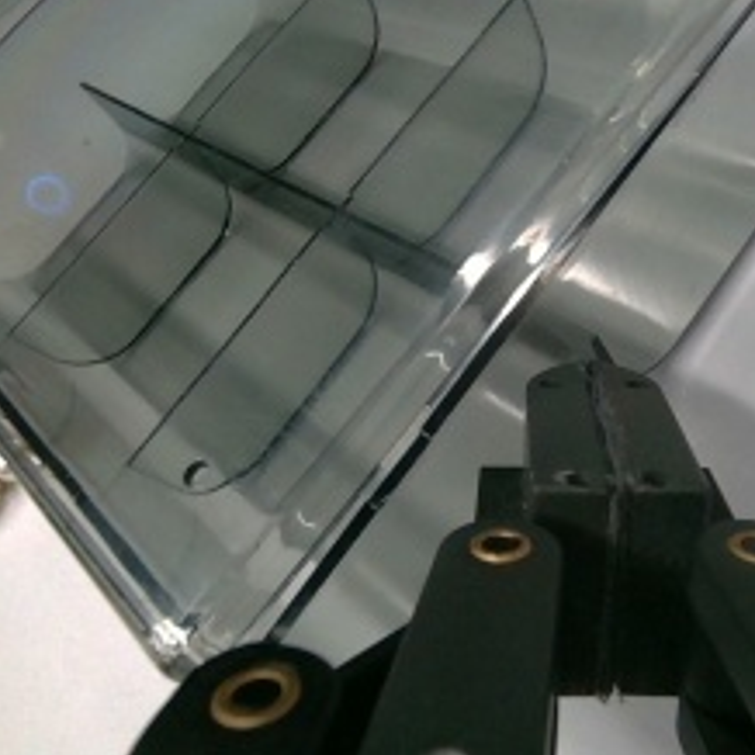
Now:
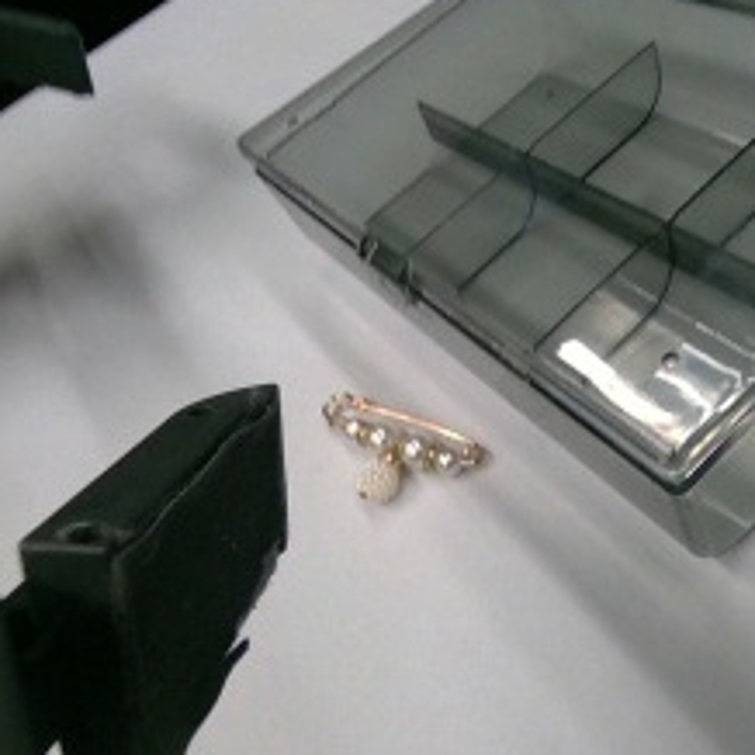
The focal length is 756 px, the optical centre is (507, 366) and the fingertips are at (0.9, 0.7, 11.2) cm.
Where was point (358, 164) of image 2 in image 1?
[6, 186]
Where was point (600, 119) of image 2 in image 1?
[315, 65]
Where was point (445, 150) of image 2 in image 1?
[132, 133]
